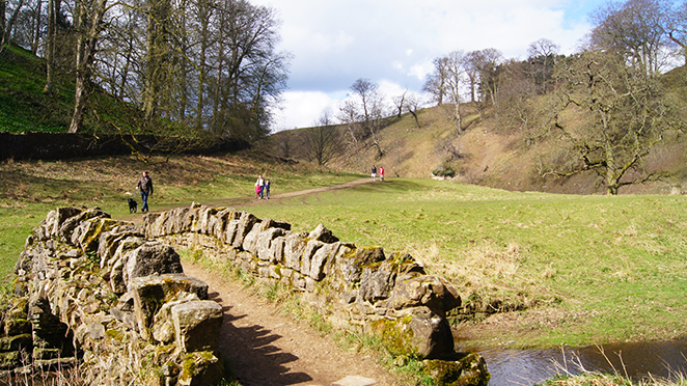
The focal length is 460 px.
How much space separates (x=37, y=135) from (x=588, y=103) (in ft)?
106

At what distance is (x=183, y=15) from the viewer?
1797 cm

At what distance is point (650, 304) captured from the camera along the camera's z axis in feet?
32.9

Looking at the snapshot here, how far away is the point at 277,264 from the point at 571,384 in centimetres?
472

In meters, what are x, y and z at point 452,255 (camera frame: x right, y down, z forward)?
(2.90, 1.66, 12.28)

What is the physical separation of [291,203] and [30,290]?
1448 centimetres

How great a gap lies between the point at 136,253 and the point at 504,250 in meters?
10.1

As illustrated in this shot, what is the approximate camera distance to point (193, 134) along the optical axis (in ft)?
70.6

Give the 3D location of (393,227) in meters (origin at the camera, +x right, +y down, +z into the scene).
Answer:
(1.57, 1.09, 14.48)

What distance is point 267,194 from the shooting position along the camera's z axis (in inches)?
1016

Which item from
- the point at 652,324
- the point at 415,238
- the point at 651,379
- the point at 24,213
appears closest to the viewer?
the point at 651,379

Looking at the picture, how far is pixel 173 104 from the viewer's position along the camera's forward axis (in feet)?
59.6

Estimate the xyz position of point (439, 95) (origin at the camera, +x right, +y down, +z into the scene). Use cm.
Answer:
(1562, -1578, 7537)

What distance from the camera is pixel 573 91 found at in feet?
104

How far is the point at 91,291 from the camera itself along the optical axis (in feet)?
21.6

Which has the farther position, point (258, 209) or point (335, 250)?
point (258, 209)

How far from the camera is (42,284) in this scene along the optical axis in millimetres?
8414

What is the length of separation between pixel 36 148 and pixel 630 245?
2627 centimetres

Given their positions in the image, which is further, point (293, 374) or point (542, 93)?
point (542, 93)

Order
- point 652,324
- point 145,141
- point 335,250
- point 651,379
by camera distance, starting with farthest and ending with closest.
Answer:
point 145,141, point 652,324, point 335,250, point 651,379

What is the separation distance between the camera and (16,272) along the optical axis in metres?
10.9

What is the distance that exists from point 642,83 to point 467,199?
14.6 meters

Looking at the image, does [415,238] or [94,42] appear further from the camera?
[94,42]
